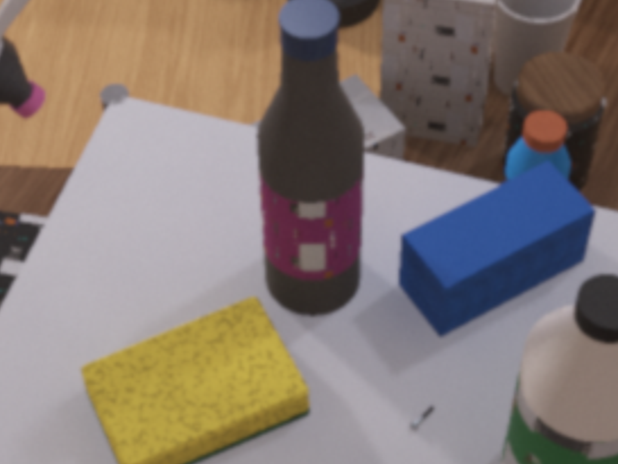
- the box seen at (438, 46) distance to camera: 1109 mm
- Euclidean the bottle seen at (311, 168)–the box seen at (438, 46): 393 mm
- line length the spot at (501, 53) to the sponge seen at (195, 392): 516 mm
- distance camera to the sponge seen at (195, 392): 800 mm
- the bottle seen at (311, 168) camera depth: 747 mm
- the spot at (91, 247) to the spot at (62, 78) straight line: 397 mm
